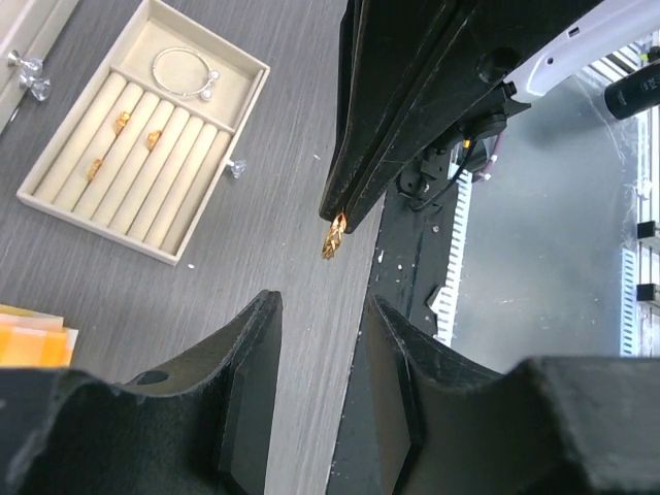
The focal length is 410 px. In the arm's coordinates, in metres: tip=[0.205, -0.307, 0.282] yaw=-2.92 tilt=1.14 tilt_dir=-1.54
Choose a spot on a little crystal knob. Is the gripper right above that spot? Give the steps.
Little crystal knob: pixel (31, 67)
Spot straight below the gripper: (215, 324)
Gap right in the picture ≈ -0.160 m
Gap up in the picture ≈ 0.189 m
Picture right, in the arm's axes = (cos(yaw), sin(yaw)) = (cos(-2.92), sin(-2.92)) = (-0.976, -0.220)
Picture up, in the arm's axes = (-sin(yaw), cos(yaw)) = (0.220, -0.976)
Move = gap right × picture right + gap up × picture up = -0.160 × (-0.976, -0.220) + 0.189 × (0.220, -0.976) = (0.198, -0.149) m
Goal = tip + move = (0.205, -0.307) + (0.198, -0.149) = (0.403, -0.456) m
Distance to move = √(0.198² + (-0.149)²) = 0.248 m
Lined up (within 0.02 m)? 0.248 ≥ 0.02, so no
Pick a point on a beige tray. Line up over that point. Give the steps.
Beige tray: pixel (157, 28)
Spot straight below the gripper: (215, 324)
Gap right in the picture ≈ -0.080 m
Gap up in the picture ≈ 0.293 m
Picture right, in the arm's axes = (cos(yaw), sin(yaw)) = (cos(-2.92), sin(-2.92)) = (-0.976, -0.220)
Picture up, in the arm's axes = (-sin(yaw), cos(yaw)) = (0.220, -0.976)
Move = gap right × picture right + gap up × picture up = -0.080 × (-0.976, -0.220) + 0.293 × (0.220, -0.976) = (0.143, -0.268) m
Goal = tip + move = (0.205, -0.307) + (0.143, -0.268) = (0.348, -0.575) m
Distance to move = √(0.143² + (-0.268)²) = 0.304 m
Lined up before moving (within 0.02 m)? 0.304 ≥ 0.02, so no
